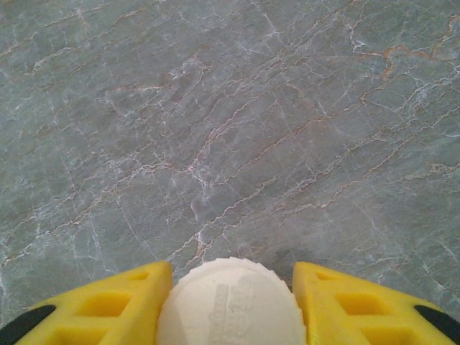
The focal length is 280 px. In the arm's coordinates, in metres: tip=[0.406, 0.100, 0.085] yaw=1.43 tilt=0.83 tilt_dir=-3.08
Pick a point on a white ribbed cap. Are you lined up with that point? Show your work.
White ribbed cap: at (230, 313)
Where the gripper would land if lowered vertically: (234, 275)
Gap right in the image ≈ 0.003 m
Gap up in the image ≈ -0.009 m
Image right, in the arm's axes = (cos(yaw), sin(yaw)) = (cos(1.43), sin(1.43)) = (0.140, 0.990)
Image up, in the arm's axes = (-sin(yaw), cos(yaw)) = (-0.990, 0.140)
Move = gap right * image right + gap up * image up = 0.003 * (0.140, 0.990) + (-0.009) * (-0.990, 0.140) = (0.009, 0.002) m
Target = tip + move = (0.406, 0.100) + (0.009, 0.002) = (0.415, 0.102) m
Distance to move = sqrt(0.009^2 + 0.002^2) = 0.009 m
Lined up (within 0.02 m)? 0.009 < 0.02, so yes
